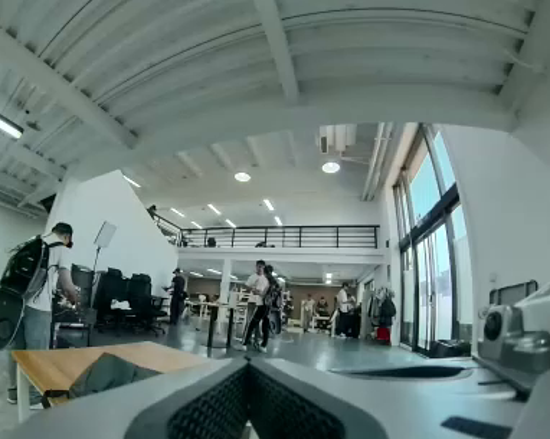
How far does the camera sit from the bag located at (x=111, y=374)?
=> 53 cm
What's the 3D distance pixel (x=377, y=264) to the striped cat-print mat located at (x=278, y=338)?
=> Not in view
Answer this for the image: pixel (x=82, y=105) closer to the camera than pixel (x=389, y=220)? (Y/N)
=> Y
